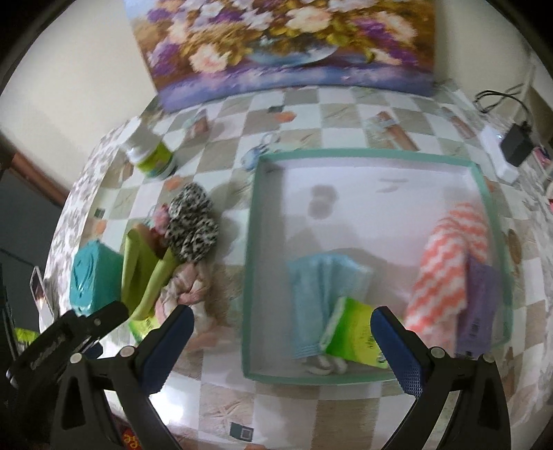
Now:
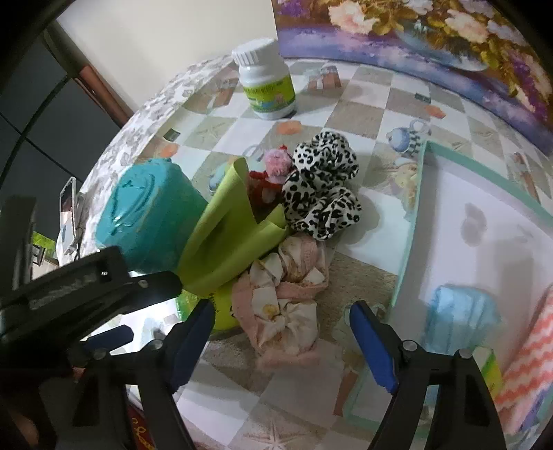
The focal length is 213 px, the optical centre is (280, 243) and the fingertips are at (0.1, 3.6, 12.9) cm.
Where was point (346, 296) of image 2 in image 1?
[228, 292]
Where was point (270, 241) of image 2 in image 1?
[164, 272]
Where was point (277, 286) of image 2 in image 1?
[177, 298]
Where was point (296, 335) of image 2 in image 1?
[193, 324]
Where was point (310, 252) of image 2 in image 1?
[189, 271]
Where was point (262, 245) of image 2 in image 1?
[160, 276]
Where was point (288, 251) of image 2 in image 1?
[177, 275]
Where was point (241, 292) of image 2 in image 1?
[158, 309]
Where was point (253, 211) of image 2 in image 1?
[157, 255]
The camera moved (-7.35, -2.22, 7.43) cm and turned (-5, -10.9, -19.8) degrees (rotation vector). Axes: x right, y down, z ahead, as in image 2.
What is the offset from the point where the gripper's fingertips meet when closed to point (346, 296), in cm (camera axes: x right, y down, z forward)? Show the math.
In image 1: (228, 292)
Lens distortion: too large to triangulate
Estimated depth: about 15.0 cm
Right of the camera: about 5.0 cm
Down from the camera: about 3.9 cm
Offset = (right, down, depth) - fingertips = (5.0, 3.9, 15.0) - (0.1, 3.6, 12.9) = (4.9, 0.3, 2.1) cm
Between the fingers? no
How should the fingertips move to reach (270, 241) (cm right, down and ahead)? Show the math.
In image 1: (164, 272)
Lens distortion: too large to triangulate
Estimated depth: about 13.6 cm
Right of the camera = (x - centre x) * depth / focal length = (270 - 280) * 13.6 / 213 = -0.6 cm
Down from the camera = (y - centre y) * depth / focal length = (241 - 243) * 13.6 / 213 = -0.1 cm
Offset = (right, down, depth) - fingertips = (-0.6, -0.1, 13.6) - (0.1, 3.6, 12.9) = (-0.7, -3.7, 0.7) cm
Between the fingers? no
